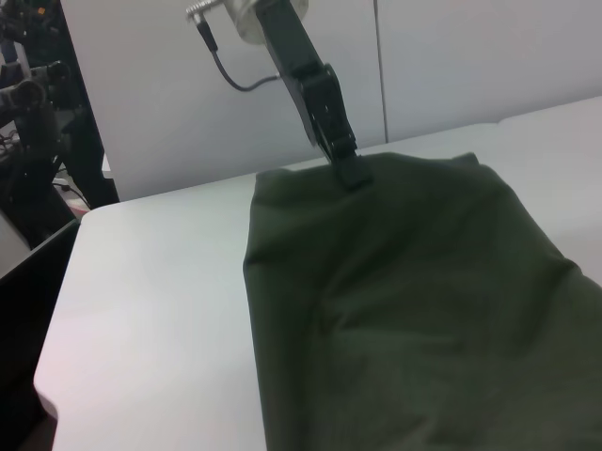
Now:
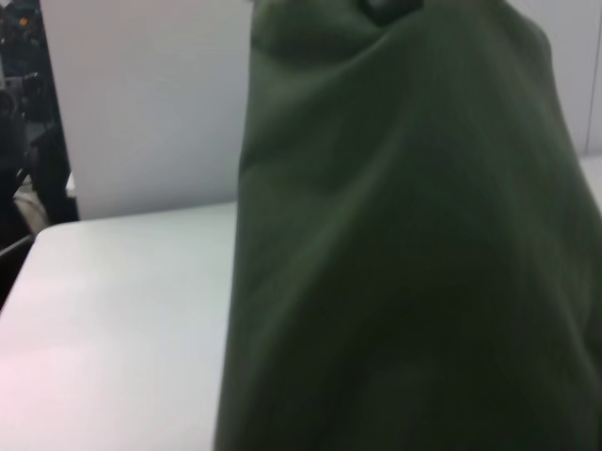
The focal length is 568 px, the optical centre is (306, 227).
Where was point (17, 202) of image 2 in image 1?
[56, 187]
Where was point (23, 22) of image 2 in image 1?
[41, 11]
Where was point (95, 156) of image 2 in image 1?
[126, 138]
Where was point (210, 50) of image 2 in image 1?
[224, 22]
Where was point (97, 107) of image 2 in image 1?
[122, 90]
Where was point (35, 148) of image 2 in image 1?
[67, 134]
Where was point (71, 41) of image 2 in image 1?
[90, 29]
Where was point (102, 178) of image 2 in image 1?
[134, 159]
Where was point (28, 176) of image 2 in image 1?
[62, 163]
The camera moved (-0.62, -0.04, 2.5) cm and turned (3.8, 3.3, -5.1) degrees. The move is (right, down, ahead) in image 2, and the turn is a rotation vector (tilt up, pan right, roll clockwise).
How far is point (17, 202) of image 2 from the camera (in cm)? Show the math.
Match in image 1: (56, 187)
Lens distortion: small
With the camera's turn undone = (56, 187) rotated by (-3.8, -3.3, 5.1) degrees = (20, 200)
Disparity in x = 20 - 17 = 3 px, too small to triangulate
Depth by eye ≈ 179.8 cm
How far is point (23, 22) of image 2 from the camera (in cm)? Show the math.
Match in image 1: (41, 11)
Lens distortion: small
With the camera's turn undone = (41, 11) rotated by (-3.8, -3.3, 5.1) degrees = (26, 24)
Disparity in x = 26 - 23 = 3 px, too small to triangulate
Depth by eye ≈ 155.6 cm
